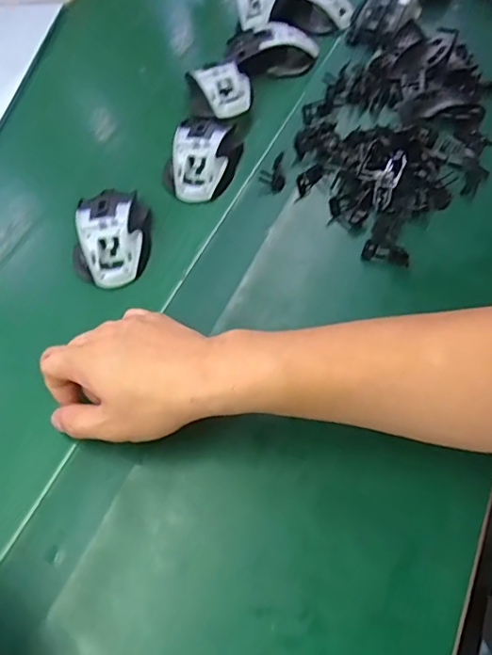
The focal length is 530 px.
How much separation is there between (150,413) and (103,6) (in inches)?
37.63

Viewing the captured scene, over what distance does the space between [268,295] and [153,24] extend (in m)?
0.854

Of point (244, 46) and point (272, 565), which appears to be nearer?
point (272, 565)

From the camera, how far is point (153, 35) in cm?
108.4

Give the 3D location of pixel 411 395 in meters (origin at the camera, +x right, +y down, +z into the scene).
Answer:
(0.105, 0.043, 0.334)

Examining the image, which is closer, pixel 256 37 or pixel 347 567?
pixel 347 567

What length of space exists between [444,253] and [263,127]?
0.923 ft

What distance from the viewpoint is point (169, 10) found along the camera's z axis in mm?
1054

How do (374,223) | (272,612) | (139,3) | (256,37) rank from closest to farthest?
(272,612), (374,223), (256,37), (139,3)

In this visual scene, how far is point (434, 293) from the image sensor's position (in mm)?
487

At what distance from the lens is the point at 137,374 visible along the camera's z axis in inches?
14.24

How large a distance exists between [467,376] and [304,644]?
20.3 centimetres

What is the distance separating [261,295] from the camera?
47.8cm

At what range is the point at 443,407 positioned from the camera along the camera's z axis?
1.087 feet

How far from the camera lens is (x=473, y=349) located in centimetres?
31.4

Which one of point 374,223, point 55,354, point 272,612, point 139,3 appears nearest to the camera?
point 272,612

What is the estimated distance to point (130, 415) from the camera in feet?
1.188

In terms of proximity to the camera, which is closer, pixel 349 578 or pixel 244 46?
pixel 349 578

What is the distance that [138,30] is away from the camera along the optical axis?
1.072 m

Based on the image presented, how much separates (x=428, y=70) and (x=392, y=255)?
10.32 inches

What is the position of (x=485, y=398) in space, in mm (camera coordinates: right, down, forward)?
(145, 43, 319)

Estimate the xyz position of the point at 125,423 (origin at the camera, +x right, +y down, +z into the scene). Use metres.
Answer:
(-0.083, 0.067, 0.366)

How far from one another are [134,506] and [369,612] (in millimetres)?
179
